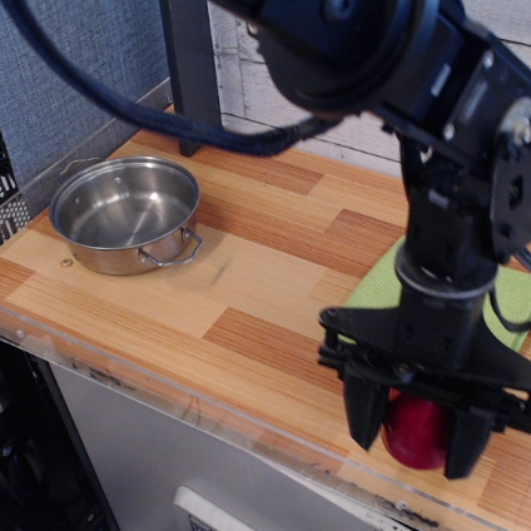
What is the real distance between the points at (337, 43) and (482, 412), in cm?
19.2
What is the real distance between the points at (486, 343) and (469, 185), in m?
0.081
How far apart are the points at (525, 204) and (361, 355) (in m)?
0.106
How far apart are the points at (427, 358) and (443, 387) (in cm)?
2.4
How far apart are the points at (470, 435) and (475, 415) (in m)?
0.013
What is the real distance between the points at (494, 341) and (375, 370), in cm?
5.3
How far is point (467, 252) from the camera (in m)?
0.273
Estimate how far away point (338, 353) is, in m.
0.346
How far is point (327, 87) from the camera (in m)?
0.186
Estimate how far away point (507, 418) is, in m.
0.326
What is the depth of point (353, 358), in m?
0.339
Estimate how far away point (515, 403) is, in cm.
32.6
